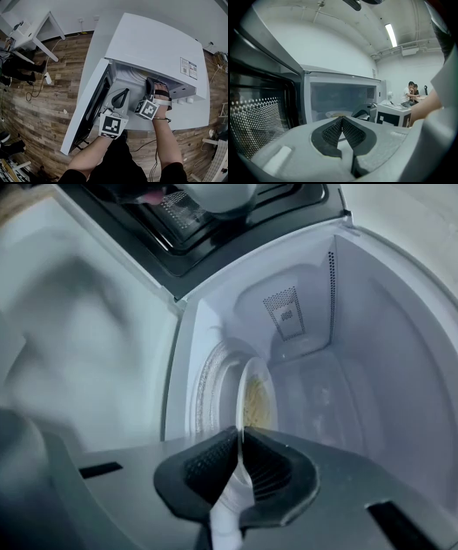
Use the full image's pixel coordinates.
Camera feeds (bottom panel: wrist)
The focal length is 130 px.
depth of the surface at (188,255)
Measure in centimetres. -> 12.8 cm
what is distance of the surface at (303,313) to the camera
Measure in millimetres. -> 212 mm
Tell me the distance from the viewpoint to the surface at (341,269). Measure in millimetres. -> 110 mm
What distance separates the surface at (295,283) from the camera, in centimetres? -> 15.0 cm
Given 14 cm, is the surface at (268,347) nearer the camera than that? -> no
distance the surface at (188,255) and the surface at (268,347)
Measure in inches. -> 9.6 in
